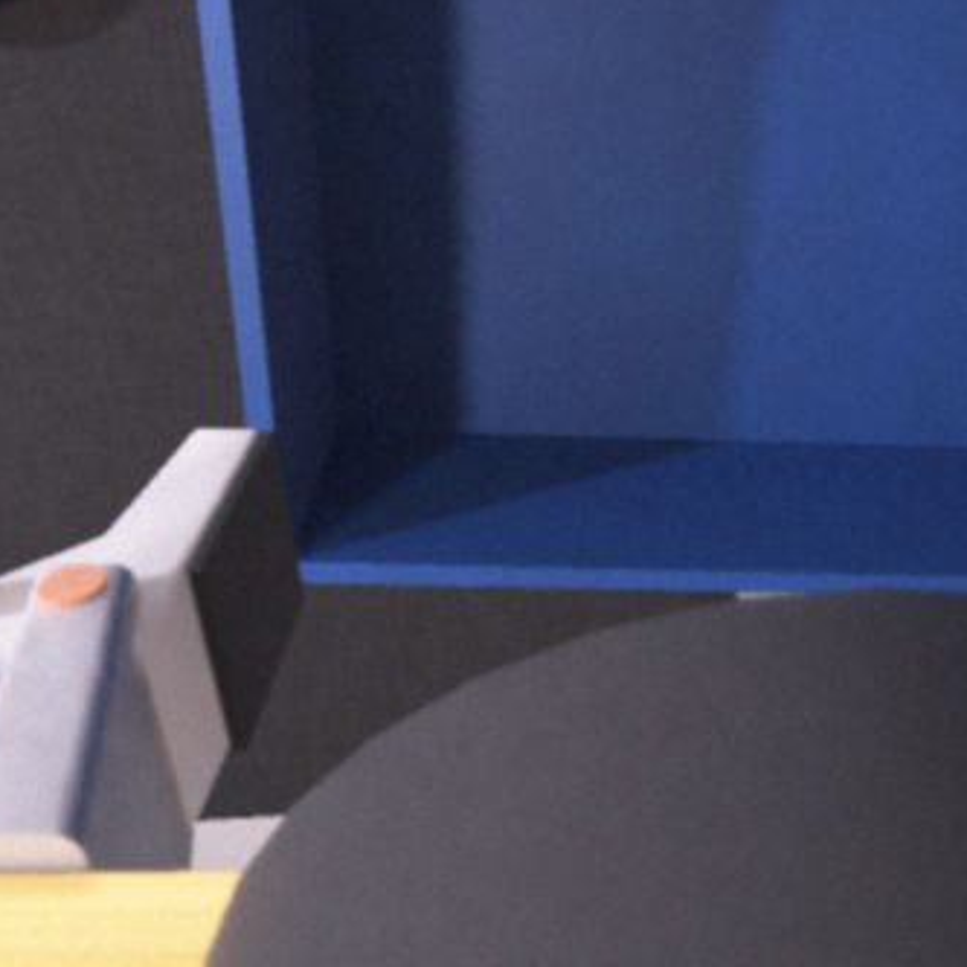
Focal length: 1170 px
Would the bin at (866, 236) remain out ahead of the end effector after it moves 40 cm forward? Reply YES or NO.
NO

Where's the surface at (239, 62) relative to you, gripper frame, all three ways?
Move 8.4 cm to the left, 1.2 cm up and 14.1 cm forward.

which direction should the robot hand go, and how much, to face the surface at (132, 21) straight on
The move is 13.0 cm to the left and 0.7 cm up.

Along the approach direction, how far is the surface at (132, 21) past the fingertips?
Roughly 20.7 cm ahead of the tips.

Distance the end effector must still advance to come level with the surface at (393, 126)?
About 20.5 cm.

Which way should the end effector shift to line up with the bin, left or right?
Hmm, right.

